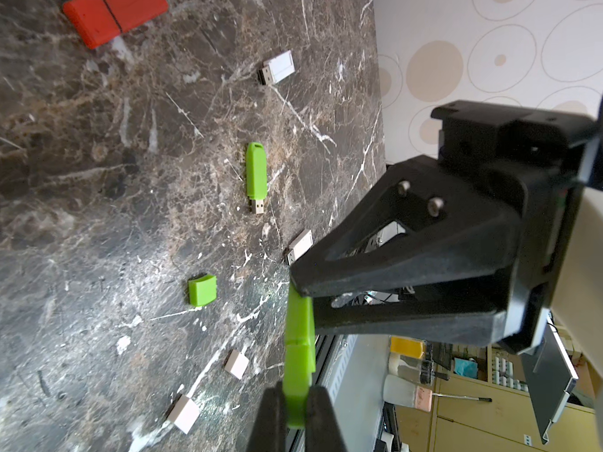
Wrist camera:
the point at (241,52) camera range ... 23.7 cm
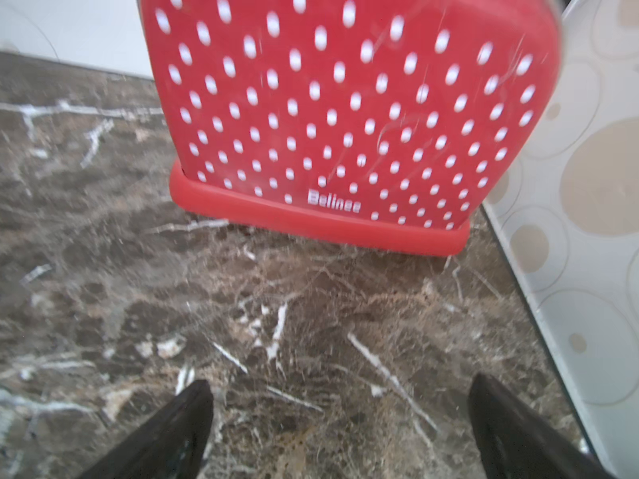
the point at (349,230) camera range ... 22.7 cm
